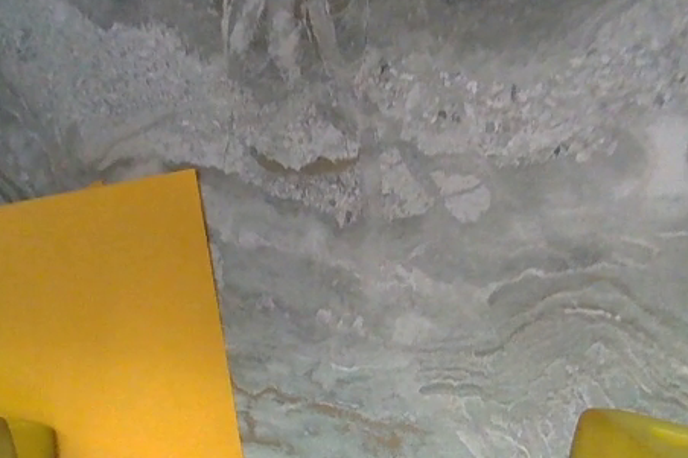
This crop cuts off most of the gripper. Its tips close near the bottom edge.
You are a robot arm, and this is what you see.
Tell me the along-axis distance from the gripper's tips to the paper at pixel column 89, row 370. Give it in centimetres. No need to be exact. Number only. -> 9
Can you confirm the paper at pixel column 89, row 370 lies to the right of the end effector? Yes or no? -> no
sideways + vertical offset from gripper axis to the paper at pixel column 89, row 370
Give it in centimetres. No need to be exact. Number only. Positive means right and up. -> -7, -6
